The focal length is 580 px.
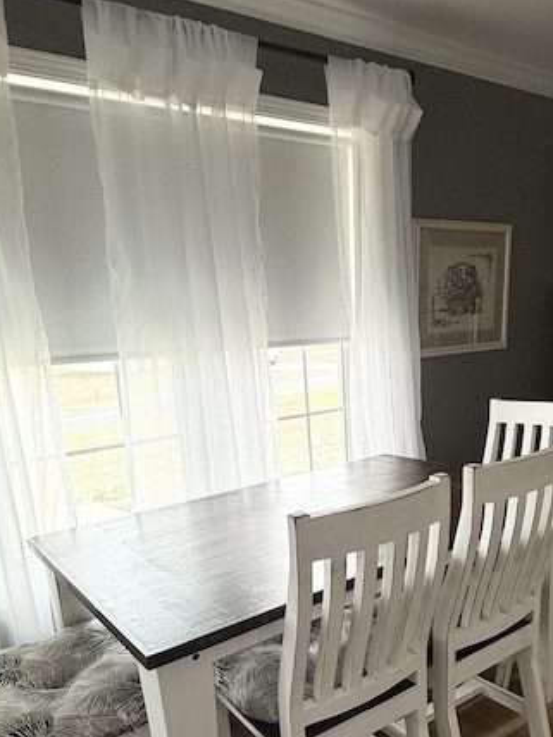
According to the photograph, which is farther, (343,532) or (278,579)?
(278,579)

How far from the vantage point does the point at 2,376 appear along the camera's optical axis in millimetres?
1748

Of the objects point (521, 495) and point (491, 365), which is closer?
point (521, 495)

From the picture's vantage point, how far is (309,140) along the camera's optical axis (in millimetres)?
2554

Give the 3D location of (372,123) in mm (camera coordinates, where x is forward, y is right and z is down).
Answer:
(2586, 387, -909)

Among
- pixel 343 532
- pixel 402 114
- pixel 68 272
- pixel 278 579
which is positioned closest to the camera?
pixel 343 532

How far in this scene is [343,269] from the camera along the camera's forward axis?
2564 millimetres

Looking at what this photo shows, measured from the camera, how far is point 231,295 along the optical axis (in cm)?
217

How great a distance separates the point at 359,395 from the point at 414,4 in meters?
1.47

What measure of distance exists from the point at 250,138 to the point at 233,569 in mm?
1552

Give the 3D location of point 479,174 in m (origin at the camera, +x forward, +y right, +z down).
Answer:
(3.13, 1.00, -0.88)

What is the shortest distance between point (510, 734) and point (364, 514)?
4.36 ft

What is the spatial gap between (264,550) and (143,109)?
4.78ft

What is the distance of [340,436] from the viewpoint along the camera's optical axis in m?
2.66

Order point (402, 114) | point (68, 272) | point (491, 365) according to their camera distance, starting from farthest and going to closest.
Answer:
point (491, 365), point (402, 114), point (68, 272)

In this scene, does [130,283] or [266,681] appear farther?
[130,283]

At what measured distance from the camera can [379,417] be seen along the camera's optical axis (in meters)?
2.59

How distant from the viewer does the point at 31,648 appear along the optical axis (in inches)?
60.0

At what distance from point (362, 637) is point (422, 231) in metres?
2.15

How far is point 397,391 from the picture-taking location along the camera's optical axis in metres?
2.63

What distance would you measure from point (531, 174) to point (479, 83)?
1.81 feet

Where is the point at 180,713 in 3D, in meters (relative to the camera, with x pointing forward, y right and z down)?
(1.04, -0.20, 0.71)

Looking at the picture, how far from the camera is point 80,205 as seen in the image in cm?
204
